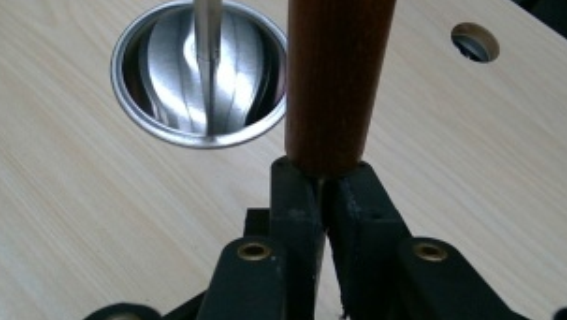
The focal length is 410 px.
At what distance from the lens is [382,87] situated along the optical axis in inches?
13.74

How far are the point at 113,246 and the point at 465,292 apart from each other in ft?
0.802

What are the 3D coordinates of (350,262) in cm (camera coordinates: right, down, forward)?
(1.3, 2.0, 7.8)

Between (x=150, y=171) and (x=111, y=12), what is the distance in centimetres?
15.2

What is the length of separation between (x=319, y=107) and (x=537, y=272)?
0.971ft

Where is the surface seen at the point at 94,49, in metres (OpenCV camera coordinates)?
(-0.150, -0.088, 0.321)

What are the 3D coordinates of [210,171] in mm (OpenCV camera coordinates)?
(-52, 8, 292)

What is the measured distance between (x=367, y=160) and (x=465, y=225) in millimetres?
87

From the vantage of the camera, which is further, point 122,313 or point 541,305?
point 541,305

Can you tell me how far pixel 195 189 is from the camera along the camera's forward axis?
0.932 ft

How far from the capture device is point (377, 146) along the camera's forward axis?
322 mm

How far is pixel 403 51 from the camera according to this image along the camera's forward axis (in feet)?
1.217

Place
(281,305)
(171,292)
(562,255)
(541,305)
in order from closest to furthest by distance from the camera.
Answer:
(281,305), (171,292), (541,305), (562,255)

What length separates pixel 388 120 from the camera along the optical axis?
0.335m

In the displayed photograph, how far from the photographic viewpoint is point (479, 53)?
398 mm

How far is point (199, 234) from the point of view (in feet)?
0.891

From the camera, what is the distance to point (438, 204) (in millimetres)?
309

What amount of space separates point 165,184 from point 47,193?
7.6 cm

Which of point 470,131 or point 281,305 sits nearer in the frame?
point 281,305

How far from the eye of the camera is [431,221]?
30.2cm

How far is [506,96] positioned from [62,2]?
0.393 metres

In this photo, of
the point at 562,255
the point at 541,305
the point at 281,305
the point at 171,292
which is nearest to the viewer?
the point at 281,305
